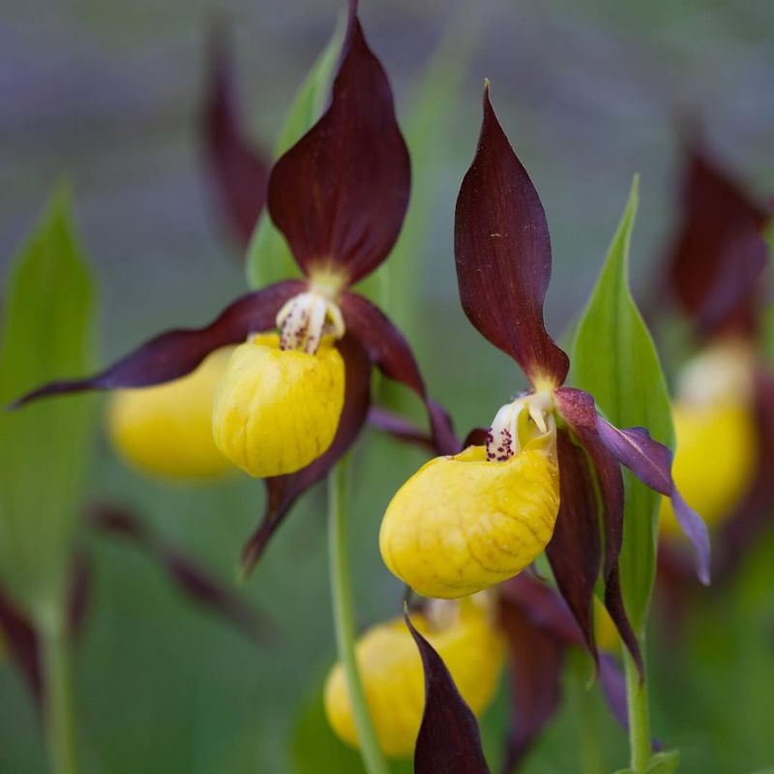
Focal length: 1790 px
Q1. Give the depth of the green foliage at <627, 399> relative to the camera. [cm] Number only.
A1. 29.4

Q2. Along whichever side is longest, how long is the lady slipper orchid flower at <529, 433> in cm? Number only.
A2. 8.8

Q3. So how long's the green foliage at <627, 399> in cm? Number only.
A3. 7.3

